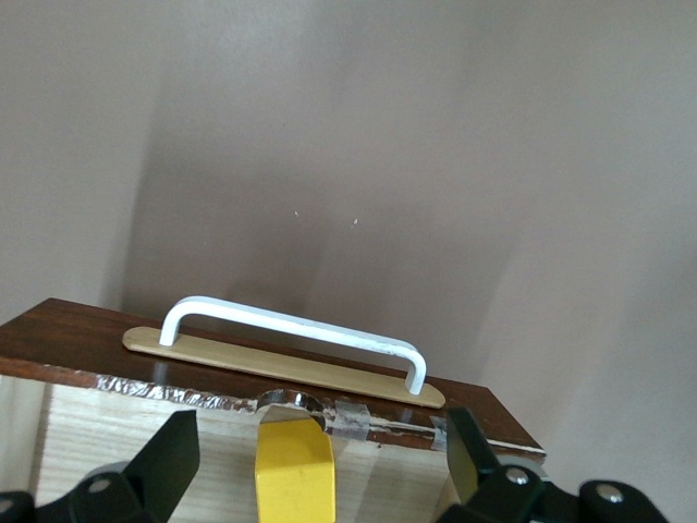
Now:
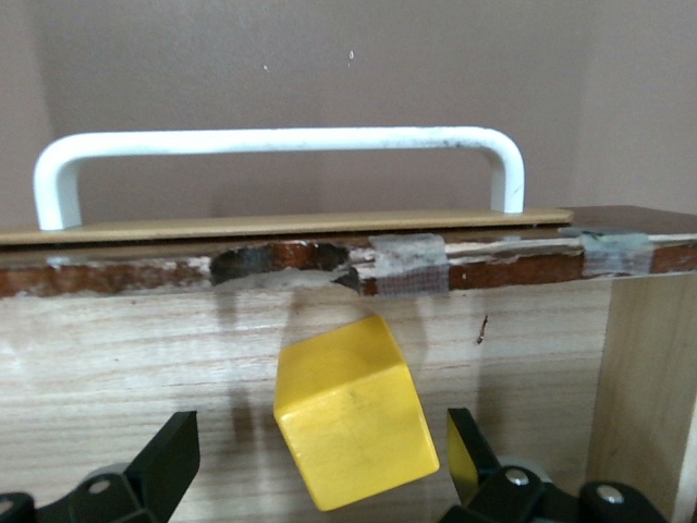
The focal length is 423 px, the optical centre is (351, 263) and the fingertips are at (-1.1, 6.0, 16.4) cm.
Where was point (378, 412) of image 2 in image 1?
[311, 485]
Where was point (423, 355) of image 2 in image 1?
[343, 447]
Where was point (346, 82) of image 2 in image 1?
[346, 237]
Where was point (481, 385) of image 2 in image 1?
[373, 472]
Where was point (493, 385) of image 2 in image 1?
[381, 474]
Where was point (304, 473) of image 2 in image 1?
[260, 508]
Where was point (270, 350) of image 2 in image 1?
[253, 422]
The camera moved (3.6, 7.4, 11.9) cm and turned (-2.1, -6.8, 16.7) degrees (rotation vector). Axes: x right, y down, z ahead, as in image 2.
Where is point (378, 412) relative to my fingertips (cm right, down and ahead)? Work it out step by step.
Same point in image 1: (311, 485)
Lens distortion: small
Corrected for the turn = (311, 485) rotated by (2.1, 6.8, -16.7) degrees = (423, 462)
Disparity in y = 462 − 412 = 50 px
Pixels from centre = 462 − 263 = 199 px
Depth = (focal length × move down − pixels from centre × move ahead) / disparity = (423 × 7.4 − 199 × 11.9) / 50 = (3130.2 − 2368.1) / 50 = 762.1 / 50 = 15.2 cm
Right of the camera = (x − centre x) × depth / focal length = (378 − 351) × 15.2 / 423 = 1.0 cm
Down from the camera = (y − centre y) × depth / focal length = (412 − 263) × 15.2 / 423 = 5.4 cm
From the fingertips = (right, down, depth) − fingertips = (1.0, 5.4, 15.2) − (-1.1, 6.0, 16.4) = (2.1, -0.6, -1.2) cm
Between the fingers? maybe
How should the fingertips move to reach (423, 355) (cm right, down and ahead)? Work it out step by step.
Same point in image 1: (343, 447)
Lens distortion: small
Corrected for the turn = (343, 447) rotated by (2.1, 6.8, -16.7) degrees = (443, 418)
Disparity in y = 418 − 355 = 63 px
Pixels from centre = 418 − 263 = 155 px
Depth = (focal length × move down − pixels from centre × move ahead) / disparity = (423 × 7.4 − 155 × 11.9) / 63 = (3130.2 − 1844.5) / 63 = 1285.7 / 63 = 20.4 cm
Right of the camera = (x − centre x) × depth / focal length = (423 − 351) × 20.4 / 423 = 3.5 cm
Down from the camera = (y − centre y) × depth / focal length = (355 − 263) × 20.4 / 423 = 4.4 cm
From the fingertips = (right, down, depth) − fingertips = (3.5, 4.4, 20.4) − (-1.1, 6.0, 16.4) = (4.6, -1.6, 4.0) cm
Between the fingers? no
